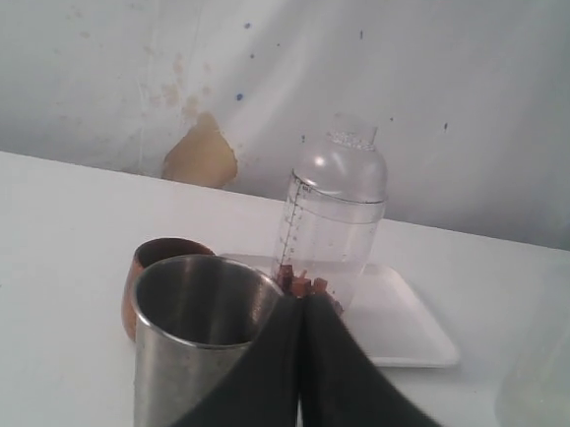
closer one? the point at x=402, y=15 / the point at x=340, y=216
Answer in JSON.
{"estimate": "point at x=340, y=216"}

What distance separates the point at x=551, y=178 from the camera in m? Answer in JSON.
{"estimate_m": 0.837}

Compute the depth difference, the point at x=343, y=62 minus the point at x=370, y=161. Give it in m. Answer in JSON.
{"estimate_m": 0.319}

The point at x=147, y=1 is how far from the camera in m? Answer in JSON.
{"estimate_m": 0.678}

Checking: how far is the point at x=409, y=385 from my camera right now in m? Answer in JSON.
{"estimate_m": 0.437}

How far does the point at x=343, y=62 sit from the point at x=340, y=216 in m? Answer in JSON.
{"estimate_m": 0.393}

